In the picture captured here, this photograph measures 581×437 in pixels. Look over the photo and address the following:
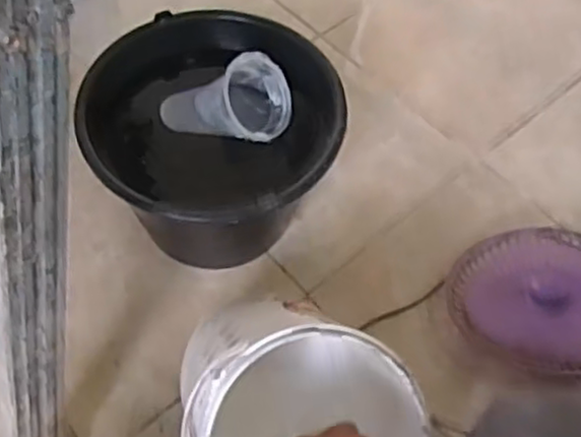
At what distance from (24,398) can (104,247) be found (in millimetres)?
293

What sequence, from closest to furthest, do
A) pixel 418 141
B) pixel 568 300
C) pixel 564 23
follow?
1. pixel 568 300
2. pixel 418 141
3. pixel 564 23

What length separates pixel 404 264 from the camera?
87.2cm

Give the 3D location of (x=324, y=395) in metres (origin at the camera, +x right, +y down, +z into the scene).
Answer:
(0.032, 0.175, 0.735)

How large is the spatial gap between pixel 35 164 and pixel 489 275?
0.530 m

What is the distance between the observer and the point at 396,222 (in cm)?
89.7

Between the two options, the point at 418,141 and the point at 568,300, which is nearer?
the point at 568,300

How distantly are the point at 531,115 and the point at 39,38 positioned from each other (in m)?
0.765

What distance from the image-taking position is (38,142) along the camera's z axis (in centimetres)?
42.1

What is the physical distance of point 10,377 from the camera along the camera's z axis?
56.6cm

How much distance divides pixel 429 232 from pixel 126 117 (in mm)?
385

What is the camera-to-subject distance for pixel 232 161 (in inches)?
33.29

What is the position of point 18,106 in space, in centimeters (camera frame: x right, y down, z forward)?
(-15.3, -6.3, 39.3)

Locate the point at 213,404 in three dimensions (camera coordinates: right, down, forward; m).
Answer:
(-0.058, 0.137, 0.542)

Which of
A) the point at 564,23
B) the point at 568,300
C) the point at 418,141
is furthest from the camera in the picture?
the point at 564,23

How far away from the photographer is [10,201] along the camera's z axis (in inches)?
17.05

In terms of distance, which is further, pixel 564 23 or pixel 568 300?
pixel 564 23

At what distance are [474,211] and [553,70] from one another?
0.270 metres

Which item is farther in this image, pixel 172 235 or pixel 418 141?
pixel 418 141

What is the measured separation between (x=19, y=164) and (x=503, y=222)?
644 millimetres

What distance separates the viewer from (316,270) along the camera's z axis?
861mm

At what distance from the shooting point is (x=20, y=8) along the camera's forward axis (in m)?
0.355

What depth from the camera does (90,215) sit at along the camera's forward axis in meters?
0.881
